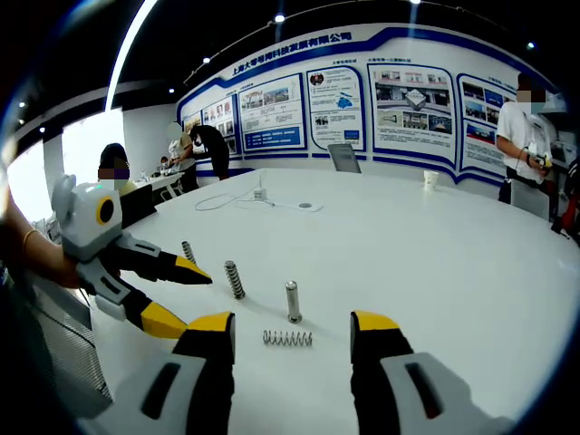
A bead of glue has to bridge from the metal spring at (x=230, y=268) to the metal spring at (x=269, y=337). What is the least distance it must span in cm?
6.6 centimetres
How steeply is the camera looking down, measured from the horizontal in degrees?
23°
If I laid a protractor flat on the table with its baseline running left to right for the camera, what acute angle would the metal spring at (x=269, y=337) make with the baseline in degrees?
5°
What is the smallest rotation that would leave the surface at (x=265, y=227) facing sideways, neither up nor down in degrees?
90°
